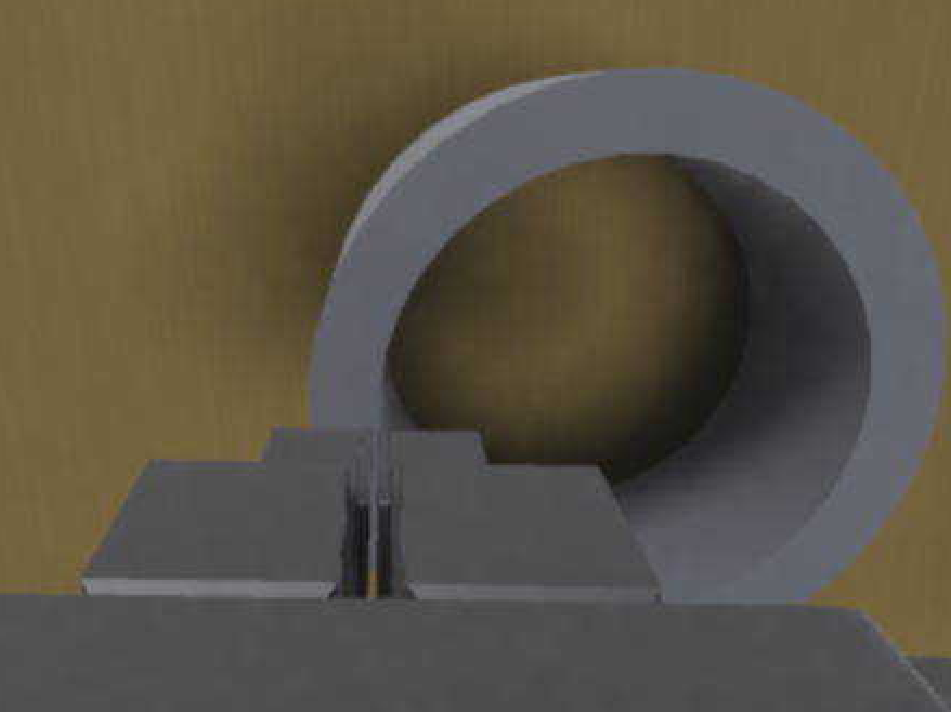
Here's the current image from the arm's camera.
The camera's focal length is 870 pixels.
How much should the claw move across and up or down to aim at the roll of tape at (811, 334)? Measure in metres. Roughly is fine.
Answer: 0.08m to the right and 0.01m up, then it's aligned.
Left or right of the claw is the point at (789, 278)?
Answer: Right, judging by the image.
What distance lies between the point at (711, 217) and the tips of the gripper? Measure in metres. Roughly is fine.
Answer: Close to 0.10m.
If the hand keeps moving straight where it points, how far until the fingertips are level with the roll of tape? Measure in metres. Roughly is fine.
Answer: Close to 0.04m.
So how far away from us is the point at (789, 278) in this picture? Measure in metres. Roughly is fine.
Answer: That's 0.15m.
